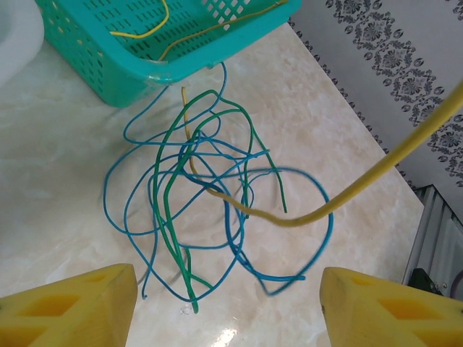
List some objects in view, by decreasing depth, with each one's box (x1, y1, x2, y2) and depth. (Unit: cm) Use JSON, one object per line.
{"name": "blue wire", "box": [103, 63, 334, 302], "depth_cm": 30.7}
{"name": "green wire", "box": [153, 90, 287, 313], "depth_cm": 25.0}
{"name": "teal plastic basket", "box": [36, 0, 301, 107], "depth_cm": 16.7}

